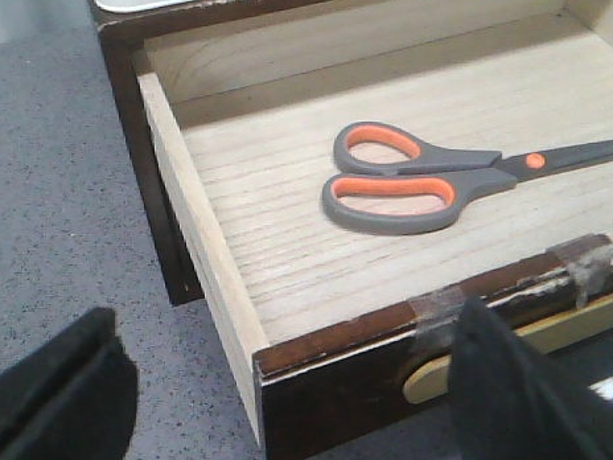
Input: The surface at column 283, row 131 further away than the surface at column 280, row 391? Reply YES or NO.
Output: YES
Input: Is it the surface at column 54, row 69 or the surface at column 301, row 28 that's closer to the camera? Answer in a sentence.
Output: The surface at column 301, row 28 is closer to the camera.
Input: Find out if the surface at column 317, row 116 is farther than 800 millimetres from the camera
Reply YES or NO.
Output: NO
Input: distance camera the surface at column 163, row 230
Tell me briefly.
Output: Roughly 394 millimetres from the viewpoint.
